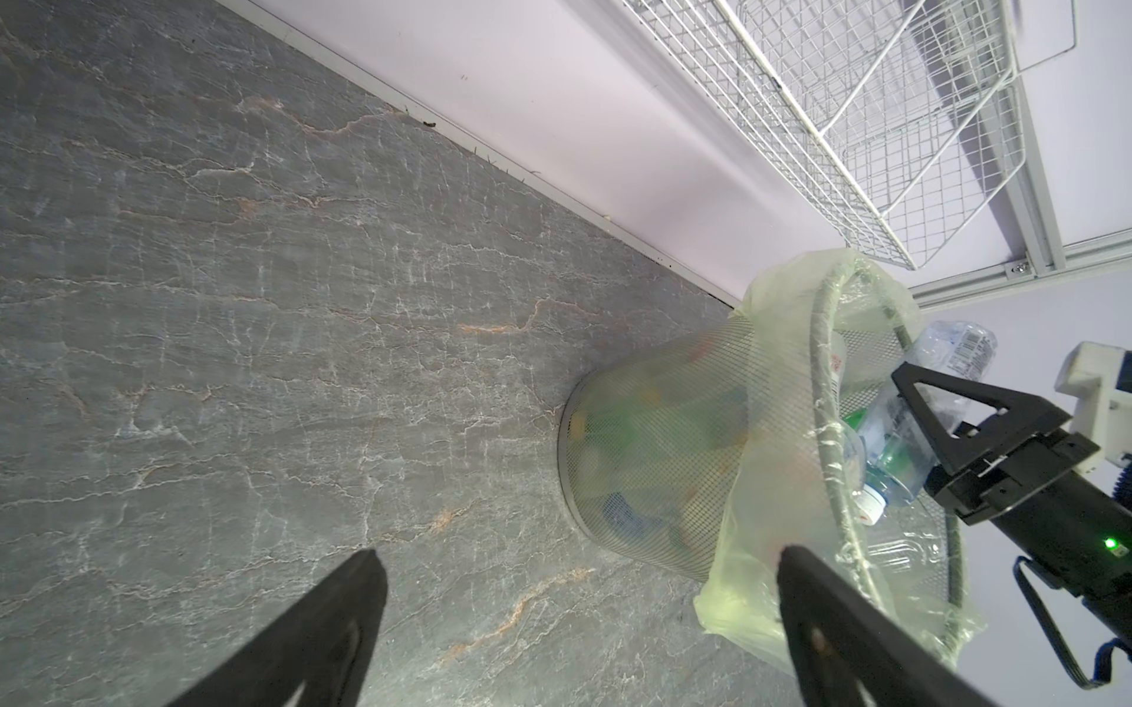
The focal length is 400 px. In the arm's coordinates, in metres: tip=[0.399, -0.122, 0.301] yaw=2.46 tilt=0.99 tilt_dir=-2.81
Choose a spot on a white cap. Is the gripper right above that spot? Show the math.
White cap: pixel (874, 499)
Where the gripper would land: (337, 520)
Error right in the image: about 0.318 m
Error up in the image: about 0.011 m
Image right, in the arm's axes = (cos(yaw), sin(yaw)) = (cos(2.46), sin(2.46)) = (-0.777, 0.630)
Image up, in the arm's axes = (-sin(yaw), cos(yaw)) = (-0.630, -0.777)
Move = error right * image right + error up * image up = 0.318 * (-0.777, 0.630) + 0.011 * (-0.630, -0.777) = (-0.254, 0.192) m
Target = tip + move = (0.399, -0.122) + (-0.254, 0.192) = (0.145, 0.070) m
Length of the move = sqrt((-0.254)^2 + 0.192^2) = 0.318 m
Lined up (within 0.02 m)? 0.318 >= 0.02, so no
